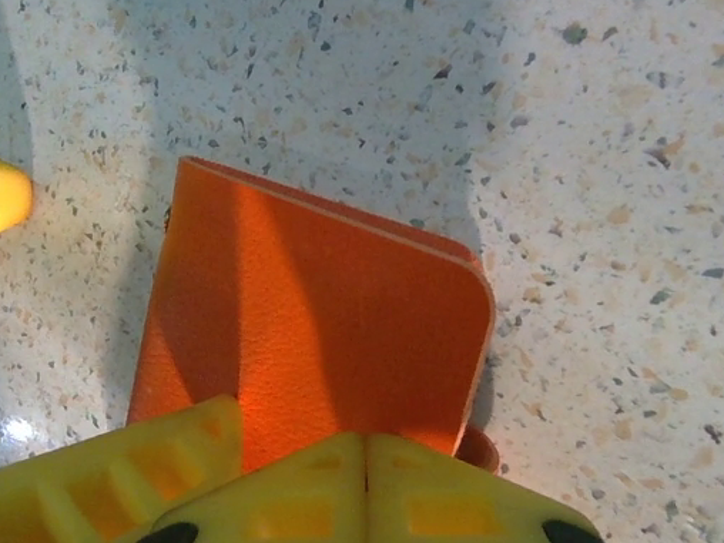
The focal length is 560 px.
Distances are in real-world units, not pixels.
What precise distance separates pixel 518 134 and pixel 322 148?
0.129 ft

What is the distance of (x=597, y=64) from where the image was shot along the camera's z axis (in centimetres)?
8.9

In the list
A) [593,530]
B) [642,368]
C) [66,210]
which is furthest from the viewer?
[66,210]

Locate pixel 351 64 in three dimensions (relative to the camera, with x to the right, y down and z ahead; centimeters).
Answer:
(-0.2, -4.1, 10.9)

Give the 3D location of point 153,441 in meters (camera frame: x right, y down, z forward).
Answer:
(-0.033, 0.027, 0.089)

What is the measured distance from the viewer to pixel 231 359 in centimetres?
11.1

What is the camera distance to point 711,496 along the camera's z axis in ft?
0.287

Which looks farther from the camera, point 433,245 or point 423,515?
point 433,245

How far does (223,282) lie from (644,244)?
0.250 ft

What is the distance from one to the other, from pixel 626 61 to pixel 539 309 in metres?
0.043

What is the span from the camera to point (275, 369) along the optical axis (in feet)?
0.348

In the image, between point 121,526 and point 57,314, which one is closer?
point 121,526

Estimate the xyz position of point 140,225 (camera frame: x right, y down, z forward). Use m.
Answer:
(-0.056, -0.011, 0.139)

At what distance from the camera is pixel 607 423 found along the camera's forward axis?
0.306 feet

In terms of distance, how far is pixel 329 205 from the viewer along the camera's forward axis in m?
0.108

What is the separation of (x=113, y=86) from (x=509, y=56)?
0.100m

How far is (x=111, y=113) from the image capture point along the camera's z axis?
14.1 cm

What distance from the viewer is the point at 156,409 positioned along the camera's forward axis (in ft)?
0.401

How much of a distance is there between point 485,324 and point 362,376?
0.023 metres

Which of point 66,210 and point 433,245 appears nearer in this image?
point 433,245

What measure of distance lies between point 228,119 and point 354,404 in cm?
6.9

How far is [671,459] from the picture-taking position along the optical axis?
90mm

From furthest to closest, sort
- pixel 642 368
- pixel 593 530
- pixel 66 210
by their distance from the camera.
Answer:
pixel 66 210
pixel 642 368
pixel 593 530
